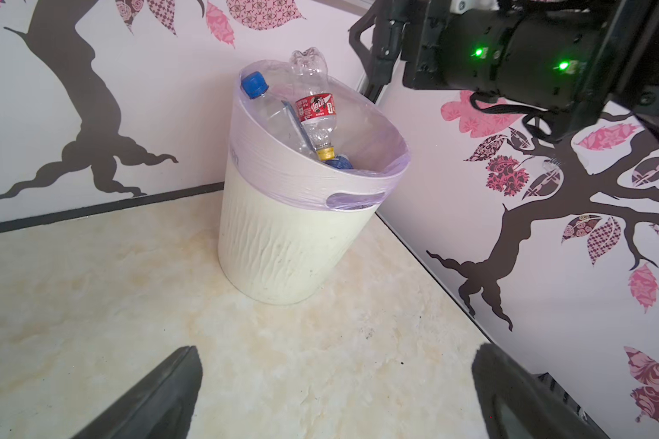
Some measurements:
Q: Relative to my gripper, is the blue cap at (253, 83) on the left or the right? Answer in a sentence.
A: For the blue cap at (253, 83), it's left.
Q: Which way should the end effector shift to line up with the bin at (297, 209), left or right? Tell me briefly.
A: Left, judging by the image.
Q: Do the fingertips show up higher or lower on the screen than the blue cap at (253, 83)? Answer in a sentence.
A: The fingertips are lower in the photo.
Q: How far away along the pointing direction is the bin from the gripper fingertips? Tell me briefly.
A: The bin: 26.3cm.
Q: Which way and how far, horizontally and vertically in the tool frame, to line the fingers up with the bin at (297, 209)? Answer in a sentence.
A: In the gripper's own frame, pointing the fingers straight at the bin at (297, 209) calls for a shift of 4.6cm left and 8.9cm down.
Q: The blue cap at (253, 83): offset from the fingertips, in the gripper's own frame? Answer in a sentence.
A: Move the gripper 10.5cm left, 4.4cm up and 34.6cm forward.
